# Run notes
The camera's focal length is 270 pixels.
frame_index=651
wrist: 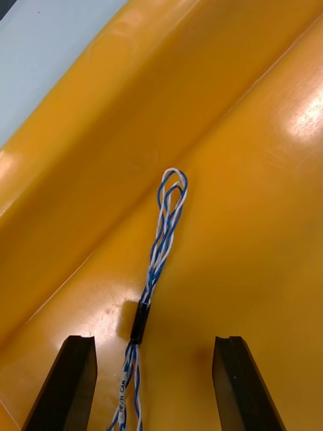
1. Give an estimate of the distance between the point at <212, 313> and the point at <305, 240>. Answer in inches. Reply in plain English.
The distance of the point at <212, 313> from the point at <305, 240> is about 2 inches.
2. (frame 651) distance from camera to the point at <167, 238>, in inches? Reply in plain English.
Looking through the camera, the point at <167, 238> is about 5 inches away.
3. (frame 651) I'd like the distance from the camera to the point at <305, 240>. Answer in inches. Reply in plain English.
The distance between the lens and the point at <305, 240> is 4 inches.
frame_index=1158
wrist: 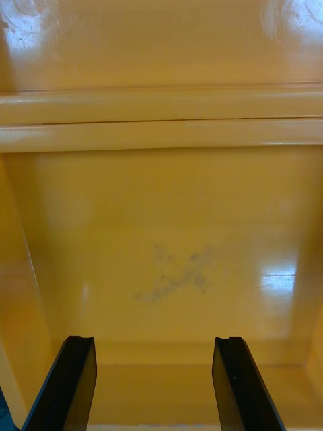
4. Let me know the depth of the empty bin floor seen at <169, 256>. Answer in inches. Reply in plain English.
The camera's distance to the empty bin floor seen at <169, 256> comes out to 10 inches.
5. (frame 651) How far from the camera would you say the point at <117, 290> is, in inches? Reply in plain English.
The estimated depth of the point at <117, 290> from the camera is 5 inches.
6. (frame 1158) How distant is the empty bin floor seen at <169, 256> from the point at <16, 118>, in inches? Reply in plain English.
distance from the point at <16, 118> to the empty bin floor seen at <169, 256> is roughly 7 inches
